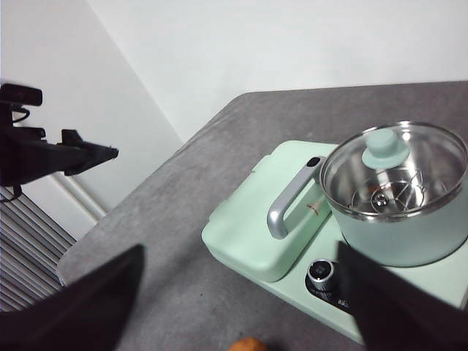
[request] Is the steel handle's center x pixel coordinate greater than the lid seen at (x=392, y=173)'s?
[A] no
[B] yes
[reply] A
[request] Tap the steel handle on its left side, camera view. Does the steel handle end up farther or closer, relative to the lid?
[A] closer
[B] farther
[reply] A
